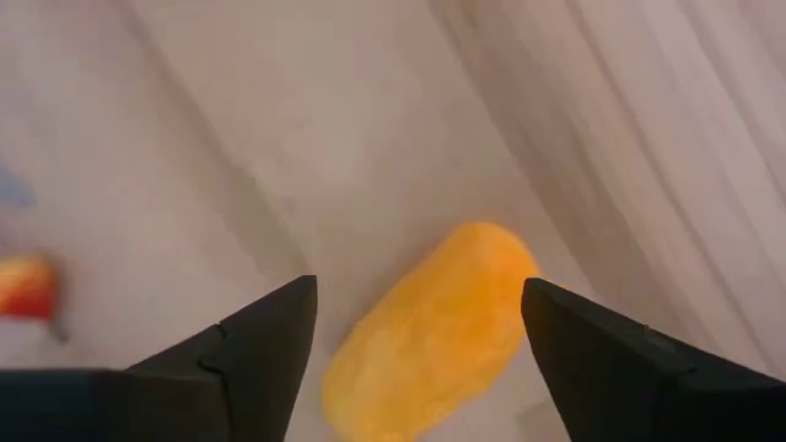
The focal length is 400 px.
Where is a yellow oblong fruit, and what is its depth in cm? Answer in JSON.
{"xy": [430, 348], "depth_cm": 14.6}
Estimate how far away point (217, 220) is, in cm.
19.3
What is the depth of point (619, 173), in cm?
17.5
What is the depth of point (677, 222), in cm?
17.7
